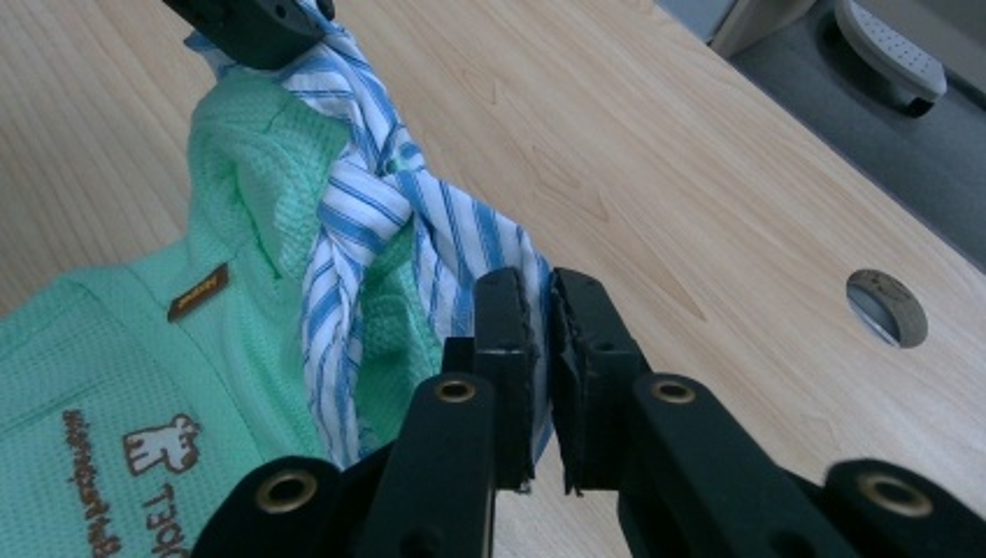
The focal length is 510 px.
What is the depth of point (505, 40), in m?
0.332
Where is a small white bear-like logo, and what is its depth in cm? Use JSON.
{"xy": [161, 445], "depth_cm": 18.2}
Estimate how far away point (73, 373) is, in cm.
18.9
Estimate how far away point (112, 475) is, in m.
0.176
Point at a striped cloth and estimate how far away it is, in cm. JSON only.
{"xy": [384, 191], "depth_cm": 9.9}
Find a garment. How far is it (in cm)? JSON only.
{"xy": [152, 403], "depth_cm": 18.8}
